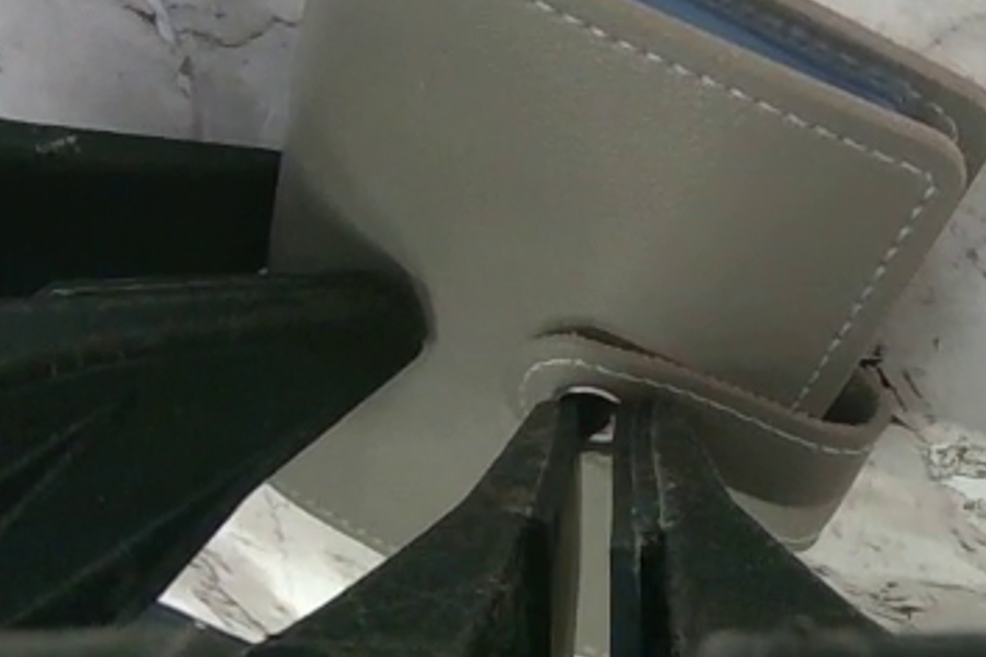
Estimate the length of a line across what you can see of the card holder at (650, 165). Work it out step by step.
Actual size ≈ 7.3 cm
Opposite edges: (288, 137), (863, 358)
Apparent size = √((863 − 288)² + (358 − 137)²) = 616 px
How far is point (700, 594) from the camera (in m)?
0.085
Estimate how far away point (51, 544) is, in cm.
13.5
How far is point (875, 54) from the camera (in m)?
0.128
